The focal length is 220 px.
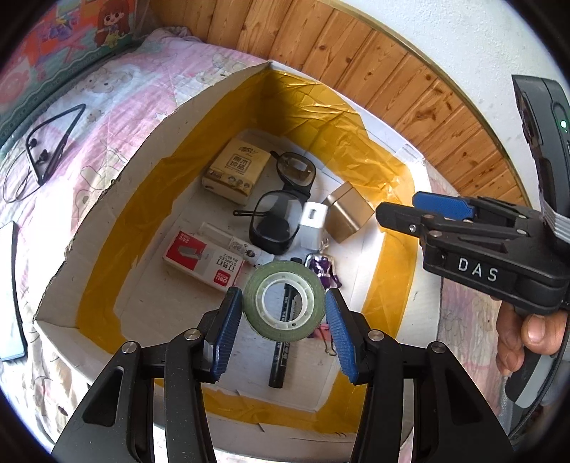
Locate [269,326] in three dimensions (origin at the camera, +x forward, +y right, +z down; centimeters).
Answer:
(11.1, -0.7, 4.8)

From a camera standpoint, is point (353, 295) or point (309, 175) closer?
point (353, 295)

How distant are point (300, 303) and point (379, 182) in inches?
7.73

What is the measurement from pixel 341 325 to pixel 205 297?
14.3cm

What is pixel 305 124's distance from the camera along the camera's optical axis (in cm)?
25.1

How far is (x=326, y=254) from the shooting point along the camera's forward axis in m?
0.247

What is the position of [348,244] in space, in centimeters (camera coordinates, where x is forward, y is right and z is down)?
(27.3, 8.6, 1.0)

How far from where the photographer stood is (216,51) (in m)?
0.351

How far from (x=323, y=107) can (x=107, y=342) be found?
30.0 cm

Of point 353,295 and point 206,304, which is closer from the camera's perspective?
point 206,304

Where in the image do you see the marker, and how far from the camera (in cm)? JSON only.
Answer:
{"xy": [278, 365], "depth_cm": 17.7}

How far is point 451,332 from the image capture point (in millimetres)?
289

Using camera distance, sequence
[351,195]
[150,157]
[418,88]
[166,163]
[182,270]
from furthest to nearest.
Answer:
1. [418,88]
2. [351,195]
3. [182,270]
4. [166,163]
5. [150,157]

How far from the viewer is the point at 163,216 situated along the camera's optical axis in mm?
176

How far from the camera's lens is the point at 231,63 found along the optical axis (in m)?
0.356

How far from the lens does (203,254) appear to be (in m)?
0.191

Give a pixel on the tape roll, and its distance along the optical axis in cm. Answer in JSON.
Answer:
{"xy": [284, 300], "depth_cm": 20.8}

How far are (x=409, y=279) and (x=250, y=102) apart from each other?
0.257 meters

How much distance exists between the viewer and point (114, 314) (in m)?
0.132
